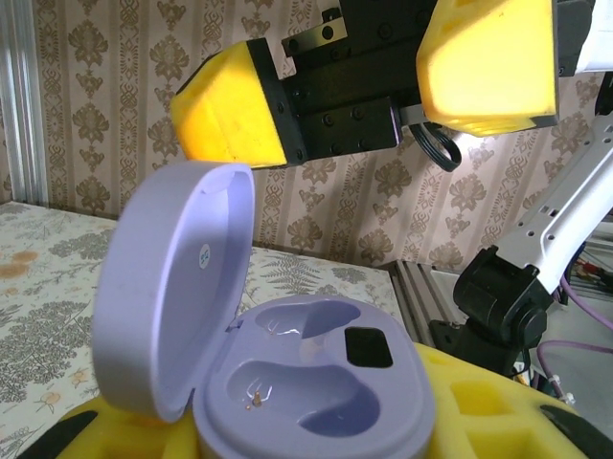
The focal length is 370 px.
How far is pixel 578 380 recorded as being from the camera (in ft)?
1.588

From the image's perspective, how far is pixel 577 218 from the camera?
36.6 cm

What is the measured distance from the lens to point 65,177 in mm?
720

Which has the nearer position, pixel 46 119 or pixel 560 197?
pixel 560 197

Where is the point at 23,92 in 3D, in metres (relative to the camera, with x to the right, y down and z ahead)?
(-0.504, -0.243, 0.650)

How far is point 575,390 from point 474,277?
0.226 meters

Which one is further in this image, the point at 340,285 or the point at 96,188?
the point at 96,188

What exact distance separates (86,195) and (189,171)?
79.4 centimetres

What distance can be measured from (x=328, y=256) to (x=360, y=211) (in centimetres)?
11.3

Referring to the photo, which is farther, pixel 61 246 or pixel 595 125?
pixel 61 246

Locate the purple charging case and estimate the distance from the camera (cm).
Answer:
(306, 382), 6.4 cm

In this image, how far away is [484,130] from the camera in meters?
0.101

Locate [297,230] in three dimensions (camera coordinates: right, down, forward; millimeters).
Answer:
(-24, 2, 727)

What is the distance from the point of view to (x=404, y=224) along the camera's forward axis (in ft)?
2.327

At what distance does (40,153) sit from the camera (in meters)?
0.700

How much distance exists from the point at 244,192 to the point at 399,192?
0.627 metres

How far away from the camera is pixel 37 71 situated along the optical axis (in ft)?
2.143

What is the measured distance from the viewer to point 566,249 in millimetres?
370
